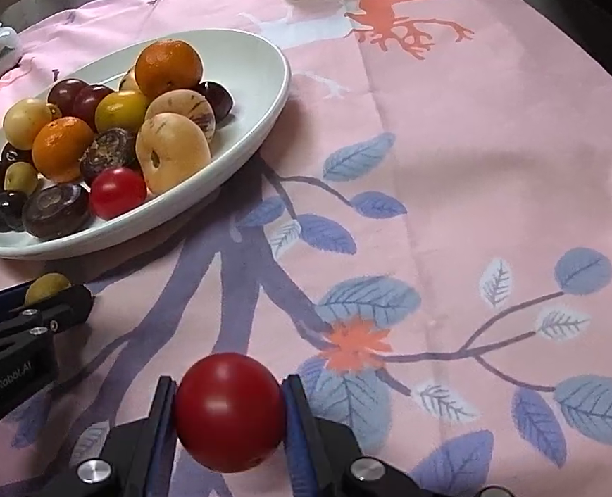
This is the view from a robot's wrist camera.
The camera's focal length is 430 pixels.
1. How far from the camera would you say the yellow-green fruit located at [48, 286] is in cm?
18.2cm
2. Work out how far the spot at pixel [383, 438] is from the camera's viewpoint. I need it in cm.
13.6cm
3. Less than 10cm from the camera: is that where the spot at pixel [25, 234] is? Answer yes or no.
No
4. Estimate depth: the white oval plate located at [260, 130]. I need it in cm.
21.5cm
